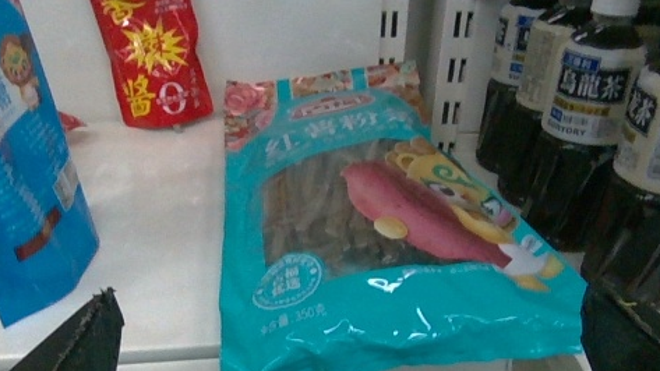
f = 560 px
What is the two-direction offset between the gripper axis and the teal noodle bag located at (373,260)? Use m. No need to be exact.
right 0.03 / down 0.12

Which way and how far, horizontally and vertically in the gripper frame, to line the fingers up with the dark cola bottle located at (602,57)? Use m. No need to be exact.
right 0.21 / down 0.05

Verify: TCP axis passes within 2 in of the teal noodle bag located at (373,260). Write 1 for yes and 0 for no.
0

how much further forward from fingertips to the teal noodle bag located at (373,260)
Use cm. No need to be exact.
17

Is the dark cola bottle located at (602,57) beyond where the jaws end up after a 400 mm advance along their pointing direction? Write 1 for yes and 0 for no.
0

